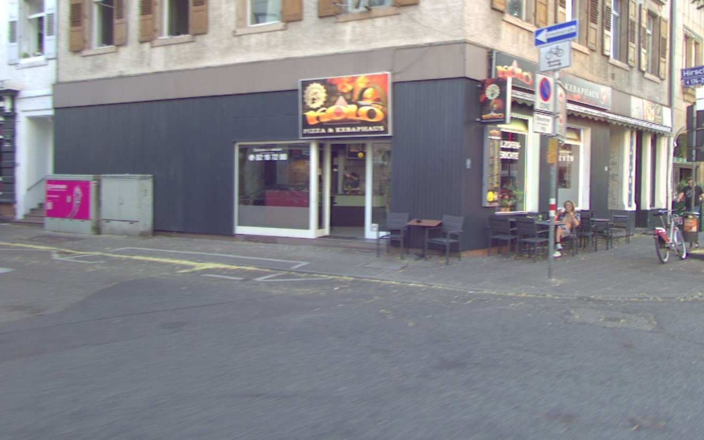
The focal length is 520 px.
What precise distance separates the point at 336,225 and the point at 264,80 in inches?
189

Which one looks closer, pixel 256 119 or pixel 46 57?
pixel 256 119

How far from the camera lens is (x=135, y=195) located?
13642 mm

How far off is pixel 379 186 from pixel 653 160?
1072 centimetres

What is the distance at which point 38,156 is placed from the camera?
17.2m

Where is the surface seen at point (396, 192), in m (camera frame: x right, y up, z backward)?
(0.96, 0.56, -11.22)

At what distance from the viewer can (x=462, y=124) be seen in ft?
34.6

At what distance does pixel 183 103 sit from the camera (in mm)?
13414

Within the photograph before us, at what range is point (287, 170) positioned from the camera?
1703 cm

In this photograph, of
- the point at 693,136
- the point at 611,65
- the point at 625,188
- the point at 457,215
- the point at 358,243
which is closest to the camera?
the point at 457,215

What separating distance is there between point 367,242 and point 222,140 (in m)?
4.55

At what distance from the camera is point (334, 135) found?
38.3 feet

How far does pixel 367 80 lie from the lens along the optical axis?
1108cm

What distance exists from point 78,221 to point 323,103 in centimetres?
813

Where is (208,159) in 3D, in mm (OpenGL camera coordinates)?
(-3702, 1487, -13244)

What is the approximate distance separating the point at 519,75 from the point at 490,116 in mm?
1704

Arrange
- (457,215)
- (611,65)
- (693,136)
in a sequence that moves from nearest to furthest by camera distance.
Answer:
1. (457,215)
2. (693,136)
3. (611,65)

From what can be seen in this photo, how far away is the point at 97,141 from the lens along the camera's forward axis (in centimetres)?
1486

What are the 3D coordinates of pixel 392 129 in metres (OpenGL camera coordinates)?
(0.84, 1.86, -11.08)

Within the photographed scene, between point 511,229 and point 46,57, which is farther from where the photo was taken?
point 46,57

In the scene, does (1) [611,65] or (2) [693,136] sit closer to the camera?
(2) [693,136]

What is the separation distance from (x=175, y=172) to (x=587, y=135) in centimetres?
1134

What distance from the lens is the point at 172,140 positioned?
44.9 feet
